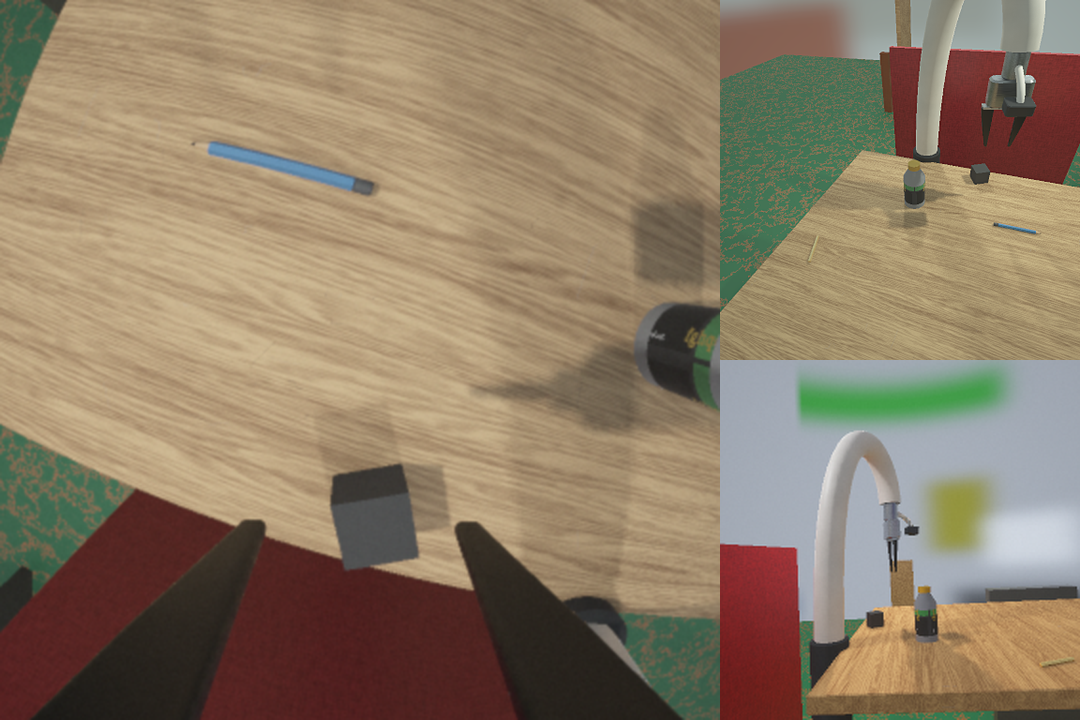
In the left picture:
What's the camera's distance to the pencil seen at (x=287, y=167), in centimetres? 24 cm
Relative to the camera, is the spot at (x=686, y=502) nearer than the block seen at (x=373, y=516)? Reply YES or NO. NO
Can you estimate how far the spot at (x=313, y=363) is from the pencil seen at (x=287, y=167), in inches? 4 in
